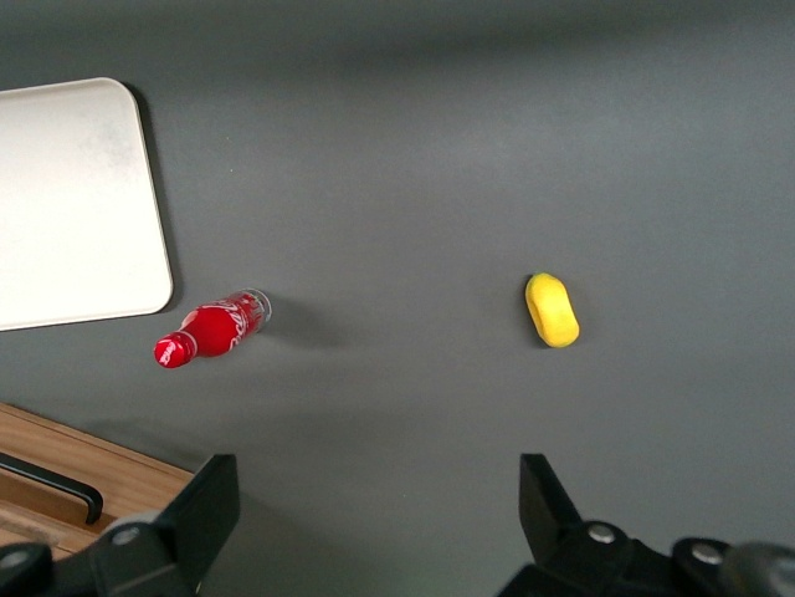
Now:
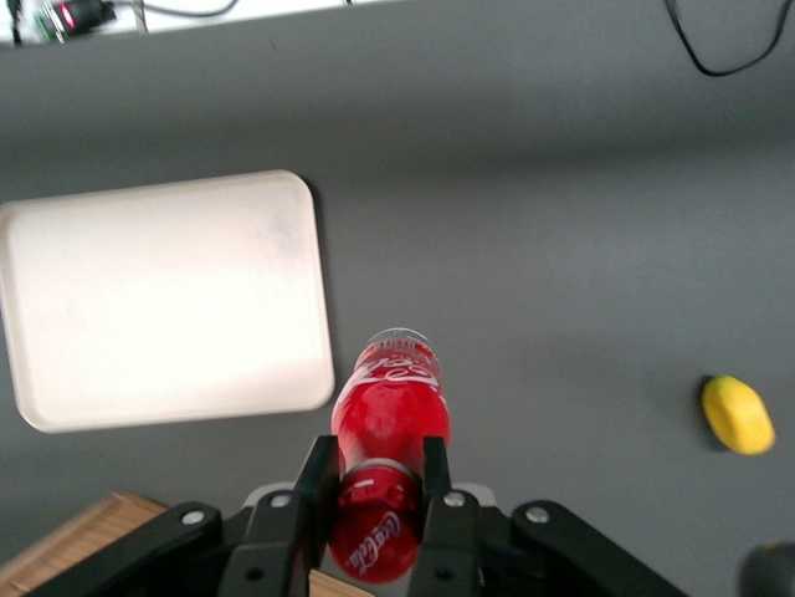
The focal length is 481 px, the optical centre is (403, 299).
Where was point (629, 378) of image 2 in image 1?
[455, 278]
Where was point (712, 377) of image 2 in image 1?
[533, 275]
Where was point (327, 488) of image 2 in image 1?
on the gripper
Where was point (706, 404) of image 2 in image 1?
[527, 301]
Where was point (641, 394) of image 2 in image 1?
[468, 293]
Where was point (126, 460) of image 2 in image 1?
out of view
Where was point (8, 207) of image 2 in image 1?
out of view
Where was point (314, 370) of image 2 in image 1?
[155, 277]
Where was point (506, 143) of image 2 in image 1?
[324, 43]
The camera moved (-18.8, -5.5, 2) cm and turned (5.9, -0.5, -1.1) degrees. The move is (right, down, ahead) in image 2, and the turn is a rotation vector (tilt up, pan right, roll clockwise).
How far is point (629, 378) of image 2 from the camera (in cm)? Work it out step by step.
Same point in image 1: (455, 278)
Lens distortion: small
With the camera's turn undone = (455, 278) rotated by (-5.9, 0.5, 1.1) degrees = (459, 329)
Shift in x = 459 − 629 = -170 px
Pixels from centre = 459 − 403 = 56 px
Depth = (focal length × move right − pixels from centre × move ahead) ÷ shift = (481 × (-18.8) − 56 × 2) ÷ (-170) = (-9042.8 − 112) ÷ (-170) = -9154.8 ÷ (-170) = 53.9 cm
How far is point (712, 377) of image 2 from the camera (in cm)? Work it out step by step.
Same point in image 1: (533, 275)
Lens distortion: small
With the camera's turn undone = (533, 275) rotated by (-5.9, 0.5, 1.1) degrees = (538, 327)
Shift in x = 538 − 712 = -174 px
Pixels from centre = 538 − 403 = 135 px
Depth = (focal length × move right − pixels from centre × move ahead) ÷ shift = (481 × (-18.8) − 135 × 2) ÷ (-174) = (-9042.8 − 270) ÷ (-174) = -9312.8 ÷ (-174) = 53.5 cm
